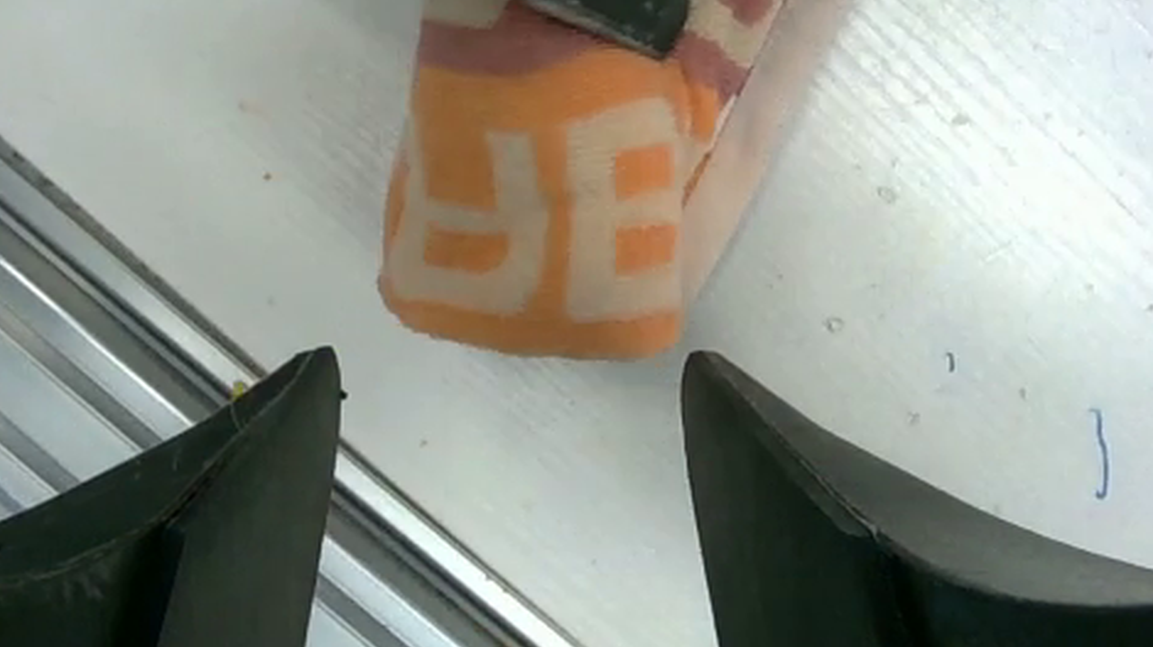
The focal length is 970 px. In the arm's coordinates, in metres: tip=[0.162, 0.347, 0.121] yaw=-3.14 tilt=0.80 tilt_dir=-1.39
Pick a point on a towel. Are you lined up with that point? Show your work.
Towel: pixel (577, 177)
Where the gripper would land if it went straight down: (551, 331)
Error right in the picture ≈ 0.006 m
Error up in the picture ≈ 0.031 m
Picture right, in the arm's axes = (cos(yaw), sin(yaw)) = (cos(-3.14), sin(-3.14)) = (-1.000, -0.002)
Picture up, in the arm's axes = (-sin(yaw), cos(yaw)) = (0.002, -1.000)
Move = error right · picture right + error up · picture up = 0.006 · (-1.000, -0.002) + 0.031 · (0.002, -1.000) = (-0.006, -0.031) m
New position = tip + move = (0.162, 0.347) + (-0.006, -0.031) = (0.156, 0.316) m
Distance to move = √((-0.006)² + (-0.031)²) = 0.032 m
Lined up (within 0.02 m)? 0.032 ≥ 0.02, so no
